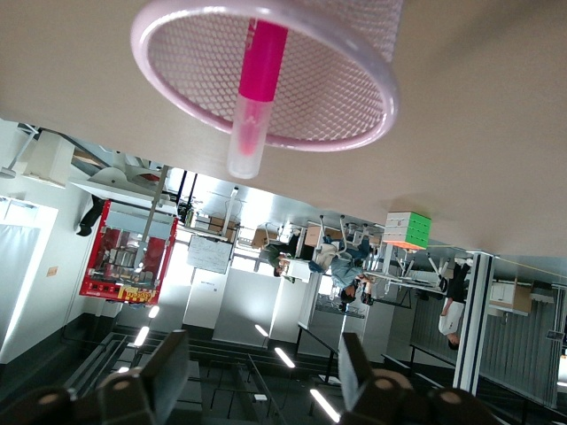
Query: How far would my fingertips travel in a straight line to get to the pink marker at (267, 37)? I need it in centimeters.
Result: 13.3 cm
